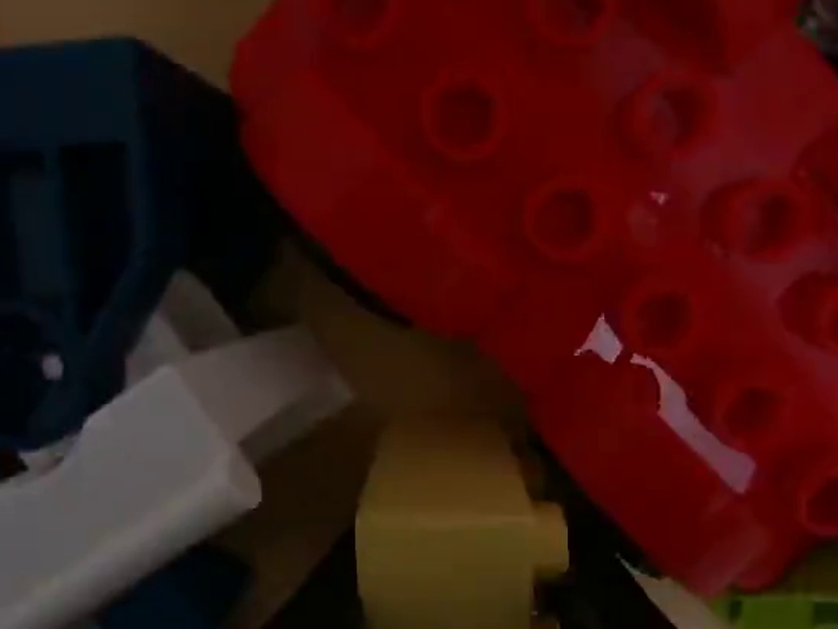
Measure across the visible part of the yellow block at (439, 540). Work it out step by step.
True size ≈ 2.6 cm
Edges: (355, 540), (567, 540)
Size in the image = 567 - 355 = 212 px
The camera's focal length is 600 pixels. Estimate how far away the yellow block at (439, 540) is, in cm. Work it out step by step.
Depth = focal length × true size / size in the image = 600 × 2.6 / 212 = 7.4 cm
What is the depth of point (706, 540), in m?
0.070
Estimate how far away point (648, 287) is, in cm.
6.5
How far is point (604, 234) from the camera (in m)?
0.063
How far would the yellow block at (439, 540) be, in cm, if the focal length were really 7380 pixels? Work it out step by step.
Depth = focal length × true size / size in the image = 7380 × 2.6 / 212 = 90.5 cm
